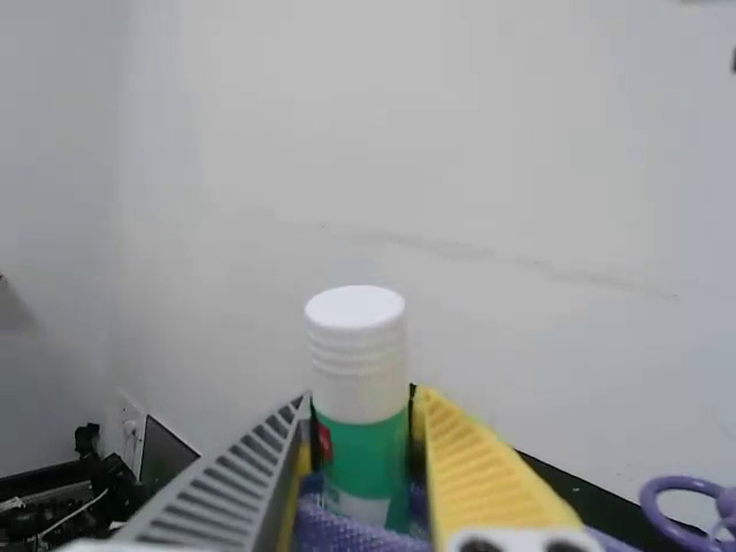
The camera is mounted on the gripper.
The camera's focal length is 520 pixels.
1. Point (527,319) and point (395,98): distance, in centimeters?
23.7 cm
2. From point (351,444), how far is point (411,255), in centimeters?
39.6 cm
3. How far is point (483,127) located from point (592,237), in centimeters?
12.7 cm
4. depth from camera for point (411,255)
Use centimeters.
49.6 cm
5. Please report the distance between the lens and point (527,319). Use centimeters.
42.3 cm
